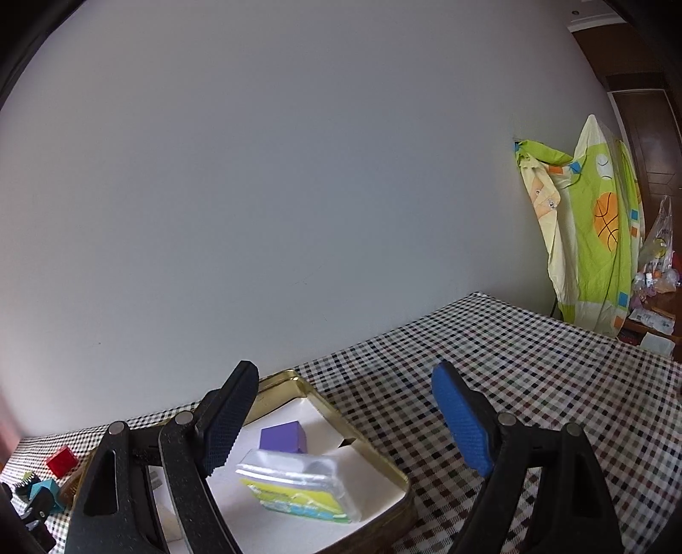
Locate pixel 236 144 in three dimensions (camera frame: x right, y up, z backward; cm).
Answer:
(-13.9, 19.9, -28.9)

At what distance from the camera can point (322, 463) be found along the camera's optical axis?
0.14 m

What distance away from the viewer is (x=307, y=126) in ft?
1.02

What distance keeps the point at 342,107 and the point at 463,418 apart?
403 mm

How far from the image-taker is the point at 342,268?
1.242ft

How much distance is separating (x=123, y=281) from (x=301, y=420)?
0.30 meters

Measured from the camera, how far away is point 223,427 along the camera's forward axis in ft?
0.25

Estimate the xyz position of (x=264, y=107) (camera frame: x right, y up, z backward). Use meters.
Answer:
(-0.106, 0.257, -0.285)

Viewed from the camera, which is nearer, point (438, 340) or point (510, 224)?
point (438, 340)

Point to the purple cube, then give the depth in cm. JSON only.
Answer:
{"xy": [284, 437], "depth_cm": 21.0}

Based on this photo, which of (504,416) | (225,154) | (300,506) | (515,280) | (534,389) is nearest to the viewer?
(504,416)

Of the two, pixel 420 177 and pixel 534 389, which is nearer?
pixel 534 389

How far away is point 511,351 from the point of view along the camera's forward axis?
28.3cm

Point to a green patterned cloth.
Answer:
(597, 239)

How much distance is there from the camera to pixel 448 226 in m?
0.42

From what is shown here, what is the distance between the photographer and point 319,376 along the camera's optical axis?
35.5 centimetres

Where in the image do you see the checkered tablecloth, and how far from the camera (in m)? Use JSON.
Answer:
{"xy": [533, 362], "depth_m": 0.247}

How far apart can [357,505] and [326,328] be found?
0.885ft

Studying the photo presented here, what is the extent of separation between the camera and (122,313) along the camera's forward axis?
0.28 metres

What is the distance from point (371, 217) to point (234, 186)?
0.20 m
